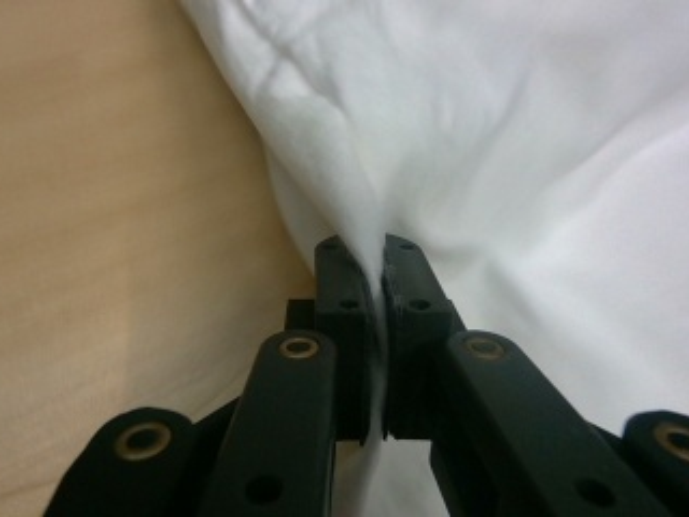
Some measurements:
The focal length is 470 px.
the surface at (216, 281) z distance from camera	14.8 centimeters
the surface at (24, 442) z distance from camera	11.8 centimeters
the surface at (175, 177) z distance from camera	16.7 centimeters
